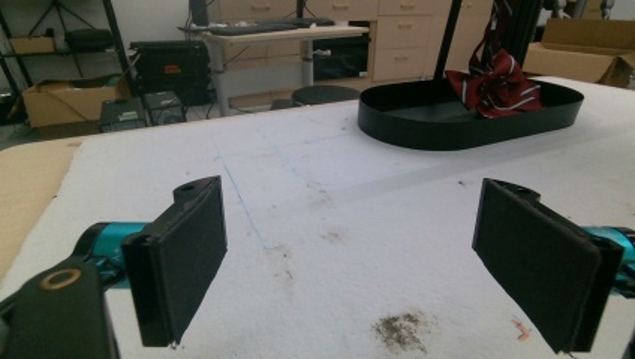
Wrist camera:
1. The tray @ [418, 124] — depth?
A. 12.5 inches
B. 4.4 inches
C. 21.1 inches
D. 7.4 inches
A. 12.5 inches
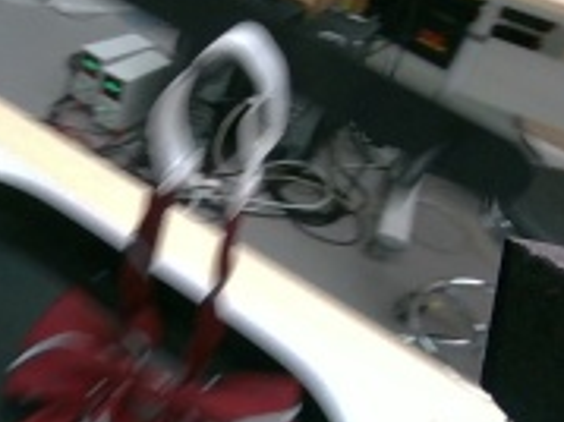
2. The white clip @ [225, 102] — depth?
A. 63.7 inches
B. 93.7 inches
A. 63.7 inches
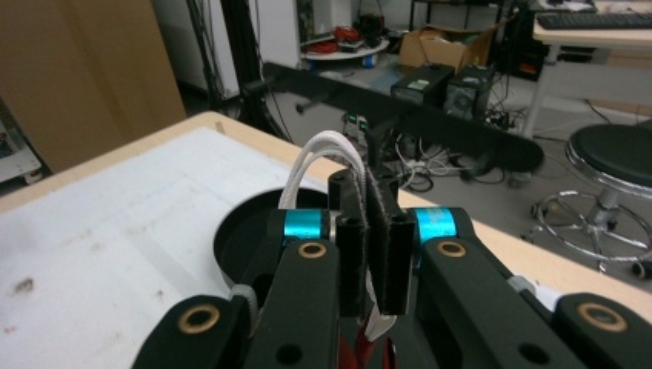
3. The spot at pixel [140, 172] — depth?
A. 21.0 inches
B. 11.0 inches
A. 21.0 inches
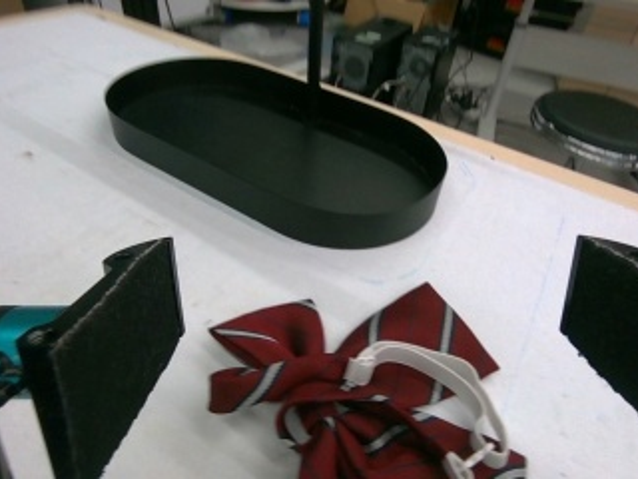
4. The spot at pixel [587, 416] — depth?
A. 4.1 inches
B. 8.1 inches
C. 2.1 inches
B. 8.1 inches
